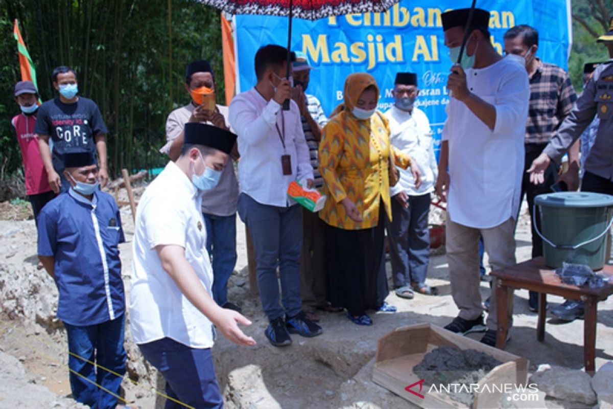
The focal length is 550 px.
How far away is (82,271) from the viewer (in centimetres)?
338

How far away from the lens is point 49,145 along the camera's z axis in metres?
5.26

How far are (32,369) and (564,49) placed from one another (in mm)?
7195

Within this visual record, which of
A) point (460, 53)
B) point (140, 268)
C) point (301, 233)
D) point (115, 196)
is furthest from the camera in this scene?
point (115, 196)

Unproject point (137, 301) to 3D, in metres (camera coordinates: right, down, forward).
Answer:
(-0.76, 0.44, 2.48)

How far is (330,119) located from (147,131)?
7719 millimetres

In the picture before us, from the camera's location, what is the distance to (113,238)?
3537 millimetres

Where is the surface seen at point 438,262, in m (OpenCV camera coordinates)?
(1.46, 0.64, 6.11)

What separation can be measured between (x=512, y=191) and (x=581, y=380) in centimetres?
121

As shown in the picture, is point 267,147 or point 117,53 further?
point 117,53

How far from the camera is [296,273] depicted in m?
3.99

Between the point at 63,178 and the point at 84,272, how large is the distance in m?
2.27

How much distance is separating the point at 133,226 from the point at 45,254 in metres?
4.22

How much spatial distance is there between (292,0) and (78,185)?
2.09 meters

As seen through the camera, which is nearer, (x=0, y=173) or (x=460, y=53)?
(x=460, y=53)

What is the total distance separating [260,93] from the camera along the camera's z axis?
12.6ft

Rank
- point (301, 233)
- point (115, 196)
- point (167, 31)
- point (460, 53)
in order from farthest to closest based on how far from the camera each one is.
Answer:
point (167, 31), point (115, 196), point (301, 233), point (460, 53)

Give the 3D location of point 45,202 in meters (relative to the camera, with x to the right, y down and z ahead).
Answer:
(-2.72, -0.02, 5.75)

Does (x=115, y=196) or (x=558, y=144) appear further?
(x=115, y=196)

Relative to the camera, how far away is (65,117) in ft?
17.2

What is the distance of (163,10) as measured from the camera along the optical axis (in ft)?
31.2

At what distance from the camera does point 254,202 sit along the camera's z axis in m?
3.79

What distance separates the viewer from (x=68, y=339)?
3.45 m
